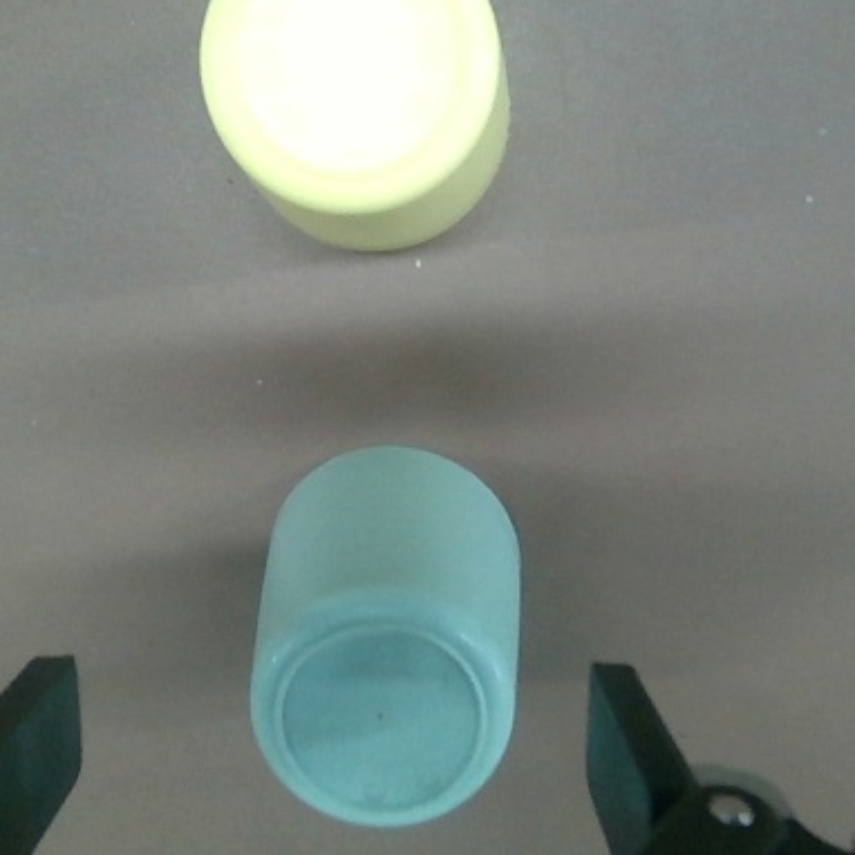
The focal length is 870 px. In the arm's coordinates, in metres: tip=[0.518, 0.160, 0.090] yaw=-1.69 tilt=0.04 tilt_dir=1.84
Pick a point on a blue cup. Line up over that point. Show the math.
Blue cup: at (386, 643)
Going straight down, the gripper lands at: (349, 648)
Gap right in the image ≈ 0.008 m
Gap up in the image ≈ 0.002 m
Image right, in the arm's axes = (cos(yaw), sin(yaw)) = (cos(-1.69), sin(-1.69)) = (-0.119, -0.993)
Image up, in the arm's axes = (-sin(yaw), cos(yaw)) = (0.993, -0.119)
Move = gap right × image right + gap up × image up = 0.008 × (-0.119, -0.993) + 0.002 × (0.993, -0.119) = (0.001, -0.008) m
Goal = tip + move = (0.518, 0.160) + (0.001, -0.008) = (0.519, 0.152) m
Length of the move = √(0.001² + (-0.008)²) = 0.008 m
Lined up before the move (within 0.02 m)? 0.008 < 0.02, so yes
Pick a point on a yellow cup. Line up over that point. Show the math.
Yellow cup: at (352, 57)
Going straight down, the gripper lands at: (349, 648)
Gap right in the image ≈ 0.003 m
Gap up in the image ≈ 0.117 m
Image right, in the arm's axes = (cos(yaw), sin(yaw)) = (cos(-1.69), sin(-1.69)) = (-0.119, -0.993)
Image up, in the arm's axes = (-sin(yaw), cos(yaw)) = (0.993, -0.119)
Move = gap right × image right + gap up × image up = 0.003 × (-0.119, -0.993) + 0.117 × (0.993, -0.119) = (0.116, -0.017) m
Goal = tip + move = (0.518, 0.160) + (0.116, -0.017) = (0.634, 0.143) m
Length of the move = √(0.116² + (-0.017)²) = 0.117 m
Lined up before the move (within 0.02 m)? 0.117 ≥ 0.02, so no
